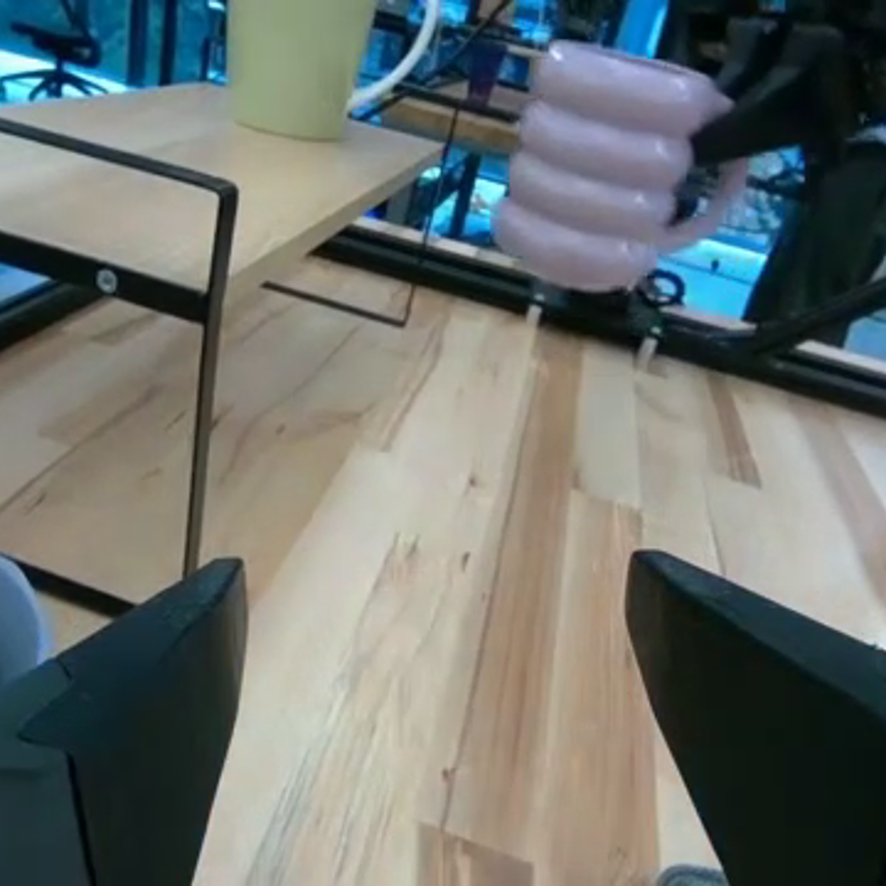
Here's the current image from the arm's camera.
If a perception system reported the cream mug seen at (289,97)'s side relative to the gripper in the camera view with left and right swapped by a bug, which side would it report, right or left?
Right.
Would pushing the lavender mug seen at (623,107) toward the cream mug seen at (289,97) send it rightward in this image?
No.
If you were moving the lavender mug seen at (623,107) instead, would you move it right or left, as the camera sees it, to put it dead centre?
Left.
